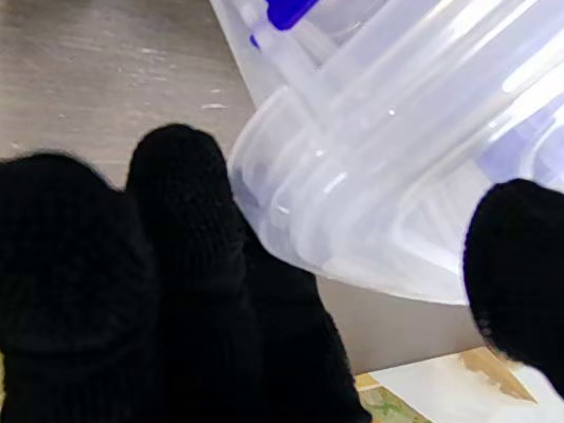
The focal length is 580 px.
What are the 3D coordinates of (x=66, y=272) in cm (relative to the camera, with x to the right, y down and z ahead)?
(-2.1, 0.6, 5.2)

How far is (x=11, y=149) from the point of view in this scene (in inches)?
6.47

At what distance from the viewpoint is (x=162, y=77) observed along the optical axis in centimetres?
17.0

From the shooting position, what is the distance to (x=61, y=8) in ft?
0.45

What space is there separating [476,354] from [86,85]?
812 mm

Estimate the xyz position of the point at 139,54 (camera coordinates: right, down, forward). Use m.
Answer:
(-0.040, -0.044, 0.158)

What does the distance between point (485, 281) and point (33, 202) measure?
59mm

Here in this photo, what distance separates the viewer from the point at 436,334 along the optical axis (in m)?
0.68

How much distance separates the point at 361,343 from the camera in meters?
0.57

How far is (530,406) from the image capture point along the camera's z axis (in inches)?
32.95

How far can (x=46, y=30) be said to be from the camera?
13.8 cm

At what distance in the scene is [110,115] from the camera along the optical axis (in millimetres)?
172

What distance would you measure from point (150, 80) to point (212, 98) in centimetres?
2.5

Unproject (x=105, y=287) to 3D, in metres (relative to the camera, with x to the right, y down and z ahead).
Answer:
(-0.017, 0.007, 0.055)

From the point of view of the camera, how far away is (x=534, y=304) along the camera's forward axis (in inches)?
3.03
